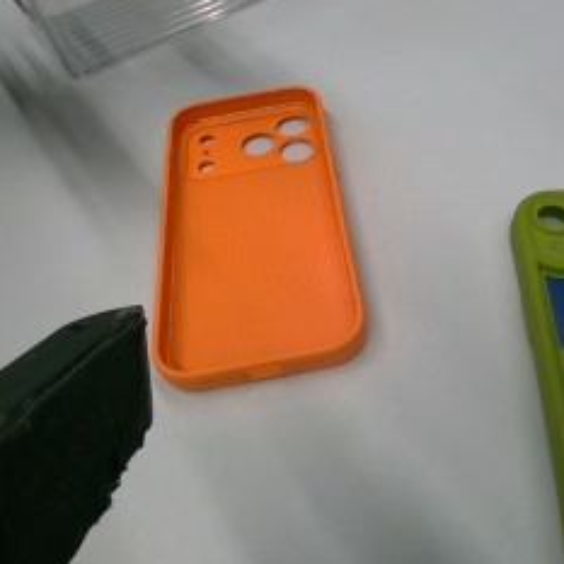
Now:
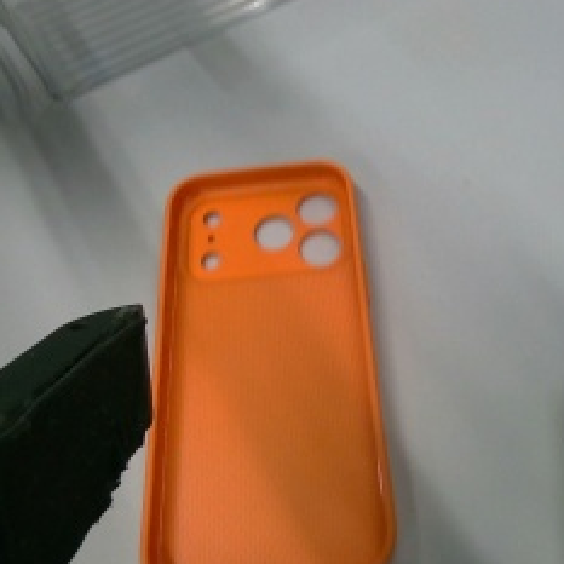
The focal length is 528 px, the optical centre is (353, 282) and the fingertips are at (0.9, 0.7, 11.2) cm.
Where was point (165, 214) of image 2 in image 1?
[167, 135]
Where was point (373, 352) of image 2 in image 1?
[343, 211]
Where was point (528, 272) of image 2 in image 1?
[471, 151]
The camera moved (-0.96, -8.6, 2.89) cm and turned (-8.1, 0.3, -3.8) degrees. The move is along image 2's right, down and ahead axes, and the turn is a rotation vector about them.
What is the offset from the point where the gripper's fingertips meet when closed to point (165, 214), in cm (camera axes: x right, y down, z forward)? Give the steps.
Match in image 1: (167, 135)
Lens distortion: small
Without the rotation = (167, 135) rotated by (8.1, -0.3, 3.8) degrees = (167, 37)
Disparity in y = 37 - 214 = -177 px
Pixels from centre = 37 - 282 = -245 px
Depth = (focal length * move down - pixels from centre * move ahead) / disparity = (528 * (-8.6) - (-245) * 2.89) / (-177) = (-4540.8 - (-708.05)) / (-177) = -3832.75 / (-177) = 21.7 cm
Right of the camera = (x - centre x) * depth / focal length = (165 - 353) * 21.7 / 528 = -7.7 cm
Down from the camera = (y - centre y) * depth / focal length = (214 - 282) * 21.7 / 528 = -2.8 cm
From the fingertips = (right, down, depth) - fingertips = (-7.7, -2.8, 21.7) - (0.9, 0.7, 11.2) = (-8.6, -3.5, 10.5) cm
Between the fingers? no
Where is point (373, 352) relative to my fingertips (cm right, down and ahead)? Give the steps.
Match in image 1: (343, 211)
Lens distortion: small
Without the rotation = (343, 211) rotated by (8.1, -0.3, 3.8) degrees = (347, 132)
Disparity in y = 132 - 352 = -220 px
Pixels from centre = 132 - 282 = -150 px
Depth = (focal length * move down - pixels from centre * move ahead) / disparity = (528 * (-8.6) - (-150) * 2.89) / (-220) = (-4540.8 - (-433.5)) / (-220) = -4107.3 / (-220) = 18.7 cm
Right of the camera = (x - centre x) * depth / focal length = (373 - 353) * 18.7 / 528 = 0.7 cm
Down from the camera = (y - centre y) * depth / focal length = (352 - 282) * 18.7 / 528 = 2.5 cm
From the fingertips = (right, down, depth) - fingertips = (0.7, 2.5, 18.7) - (0.9, 0.7, 11.2) = (-0.2, 1.8, 7.5) cm
Between the fingers? no
